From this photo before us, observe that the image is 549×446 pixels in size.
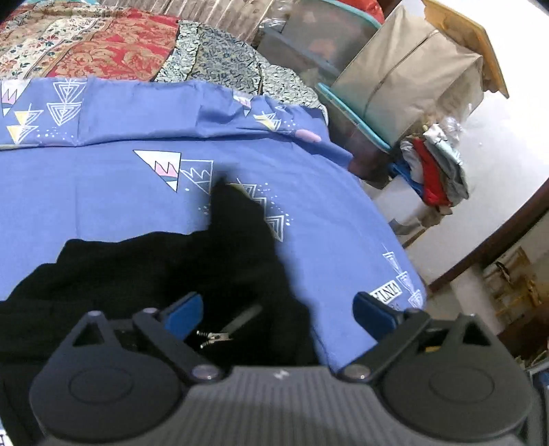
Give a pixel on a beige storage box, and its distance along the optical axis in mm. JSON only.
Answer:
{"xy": [412, 79], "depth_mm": 567}

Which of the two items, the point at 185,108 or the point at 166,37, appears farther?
the point at 166,37

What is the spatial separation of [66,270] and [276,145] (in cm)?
52.6

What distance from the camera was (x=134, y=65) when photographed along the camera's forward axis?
38.4 cm

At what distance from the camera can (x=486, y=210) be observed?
3.974ft

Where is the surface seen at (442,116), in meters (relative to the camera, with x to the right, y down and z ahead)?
(0.473, -0.353, 0.585)

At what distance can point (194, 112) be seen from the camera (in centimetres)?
44.3

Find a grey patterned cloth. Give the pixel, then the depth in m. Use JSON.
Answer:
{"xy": [223, 62], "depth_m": 0.610}

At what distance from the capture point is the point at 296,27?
882mm

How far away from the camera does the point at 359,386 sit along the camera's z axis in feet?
0.179

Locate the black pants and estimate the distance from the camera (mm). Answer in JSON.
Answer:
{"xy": [144, 271], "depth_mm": 226}

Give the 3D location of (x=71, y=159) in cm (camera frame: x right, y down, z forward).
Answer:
(-32.4, -11.9, 28.2)

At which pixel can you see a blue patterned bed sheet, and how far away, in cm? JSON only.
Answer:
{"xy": [103, 192], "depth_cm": 28.6}

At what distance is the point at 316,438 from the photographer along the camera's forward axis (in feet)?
0.134

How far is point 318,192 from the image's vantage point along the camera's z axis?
55.4 cm

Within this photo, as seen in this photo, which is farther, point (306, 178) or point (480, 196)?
point (480, 196)

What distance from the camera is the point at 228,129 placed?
1.673 ft

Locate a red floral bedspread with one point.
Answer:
(86, 45)

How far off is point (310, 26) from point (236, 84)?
24.47 inches

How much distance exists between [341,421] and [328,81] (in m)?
0.978

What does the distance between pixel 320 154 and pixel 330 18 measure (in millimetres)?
686

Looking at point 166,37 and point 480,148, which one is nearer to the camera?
point 166,37
